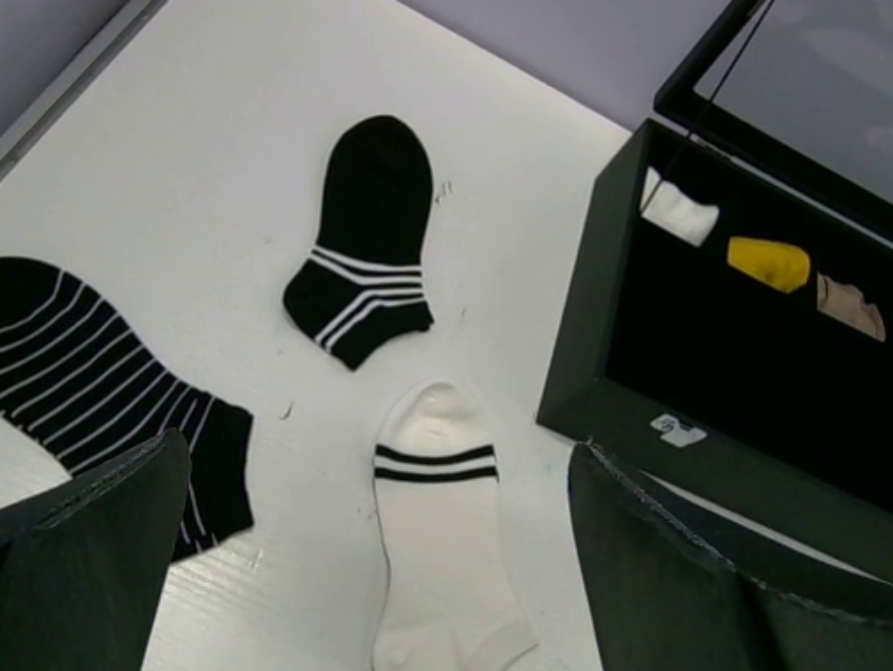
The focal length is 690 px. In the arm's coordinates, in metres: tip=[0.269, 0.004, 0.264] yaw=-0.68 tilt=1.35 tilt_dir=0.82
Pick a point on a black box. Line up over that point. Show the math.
Black box: at (715, 378)
Where the gripper would land: (239, 606)
Offset right in the image: about 0.307 m
Offset up in the image: about 0.166 m
Image right, in the arm's axes = (cos(yaw), sin(yaw)) = (cos(-0.68), sin(-0.68)) = (0.778, -0.629)
Image up, in the arm's axes = (-sin(yaw), cos(yaw)) = (0.629, 0.778)
Move = offset right * image right + offset up * image up = 0.307 * (0.778, -0.629) + 0.166 * (0.629, 0.778) = (0.343, -0.064) m
Target = tip + move = (0.269, 0.004) + (0.343, -0.064) = (0.612, -0.060) m
Distance to move = sqrt(0.343^2 + (-0.064)^2) = 0.349 m
Lined up before the move (within 0.02 m)? 0.349 >= 0.02, so no
